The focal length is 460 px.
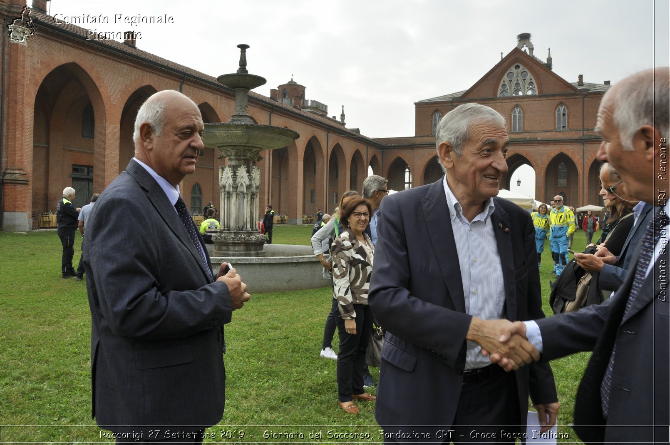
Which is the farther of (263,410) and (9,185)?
(9,185)

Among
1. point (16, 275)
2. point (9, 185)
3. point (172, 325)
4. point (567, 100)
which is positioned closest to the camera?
point (172, 325)

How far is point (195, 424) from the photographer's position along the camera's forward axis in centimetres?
186

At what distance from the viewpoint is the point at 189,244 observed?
191 cm

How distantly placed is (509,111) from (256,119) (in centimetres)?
2701

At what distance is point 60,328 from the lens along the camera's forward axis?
609cm

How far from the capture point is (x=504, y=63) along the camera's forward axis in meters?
45.8

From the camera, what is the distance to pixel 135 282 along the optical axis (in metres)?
1.64

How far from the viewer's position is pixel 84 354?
16.7ft

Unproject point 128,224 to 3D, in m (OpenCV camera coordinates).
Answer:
(-0.75, 0.01, 1.68)

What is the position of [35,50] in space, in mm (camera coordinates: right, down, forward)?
(-12454, -7141, 19328)

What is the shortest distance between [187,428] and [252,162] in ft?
27.9

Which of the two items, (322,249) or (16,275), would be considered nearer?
(322,249)

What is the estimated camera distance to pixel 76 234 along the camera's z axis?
19438 millimetres

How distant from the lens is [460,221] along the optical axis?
6.59 ft

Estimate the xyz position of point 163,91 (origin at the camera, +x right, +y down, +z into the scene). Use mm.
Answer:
(-741, -564, 2002)

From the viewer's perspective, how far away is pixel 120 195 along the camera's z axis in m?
1.72

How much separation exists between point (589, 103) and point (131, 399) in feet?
161

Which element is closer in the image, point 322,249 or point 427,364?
point 427,364

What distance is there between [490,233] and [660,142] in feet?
2.78

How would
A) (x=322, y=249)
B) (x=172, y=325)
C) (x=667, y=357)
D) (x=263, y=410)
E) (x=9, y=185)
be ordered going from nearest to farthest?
(x=667, y=357)
(x=172, y=325)
(x=263, y=410)
(x=322, y=249)
(x=9, y=185)

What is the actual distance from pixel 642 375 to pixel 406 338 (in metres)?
0.76

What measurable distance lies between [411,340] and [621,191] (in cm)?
117
